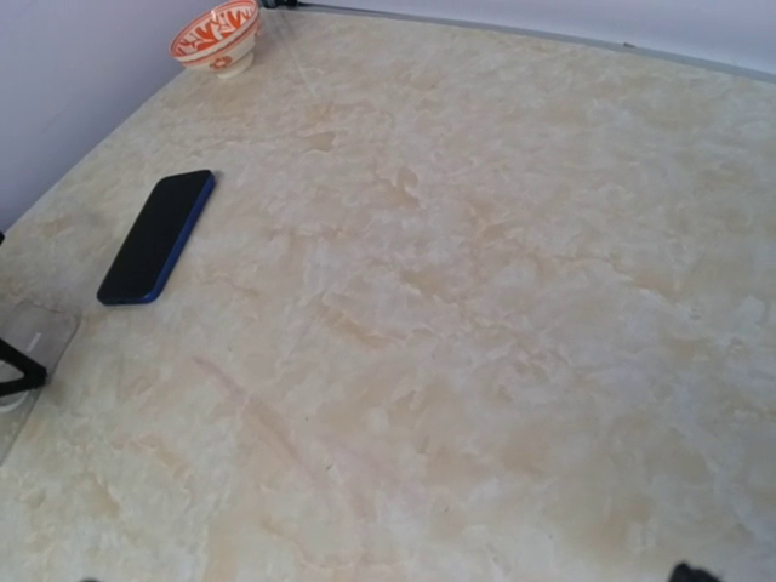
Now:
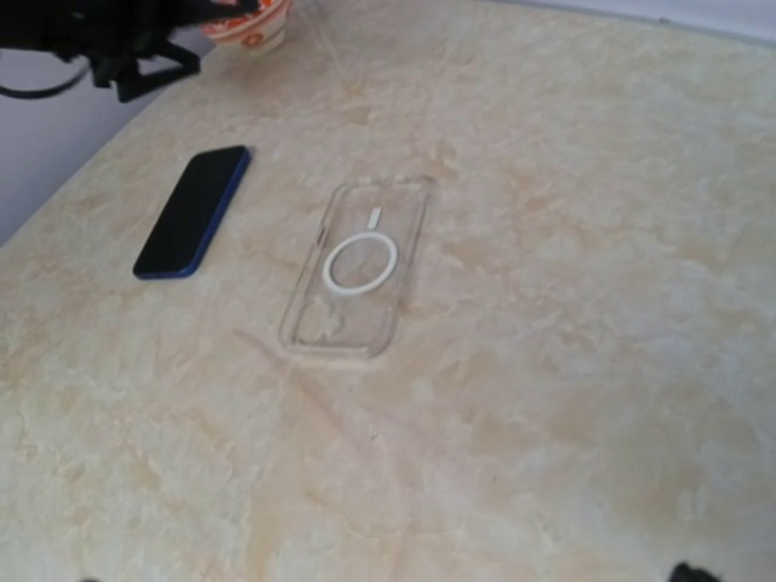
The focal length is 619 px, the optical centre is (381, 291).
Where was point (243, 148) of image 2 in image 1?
[208, 172]
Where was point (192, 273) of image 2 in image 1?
[154, 299]
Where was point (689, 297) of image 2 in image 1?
[643, 327]
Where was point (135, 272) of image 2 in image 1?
[99, 297]
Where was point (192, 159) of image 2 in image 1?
[158, 183]
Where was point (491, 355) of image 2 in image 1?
[446, 385]
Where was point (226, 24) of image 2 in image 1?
[195, 46]
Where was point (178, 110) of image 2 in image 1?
[147, 133]
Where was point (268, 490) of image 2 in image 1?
[225, 519]
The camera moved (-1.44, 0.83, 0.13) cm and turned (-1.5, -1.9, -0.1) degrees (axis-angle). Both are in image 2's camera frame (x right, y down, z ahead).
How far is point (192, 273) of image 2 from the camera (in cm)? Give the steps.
Same point in image 1: (154, 299)
Lens distortion: too large to triangulate
Depth by eye: about 48.8 cm
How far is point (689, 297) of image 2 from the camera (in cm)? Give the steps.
Same point in image 1: (643, 327)
Lens distortion: too large to triangulate
Depth by eye: about 32.0 cm
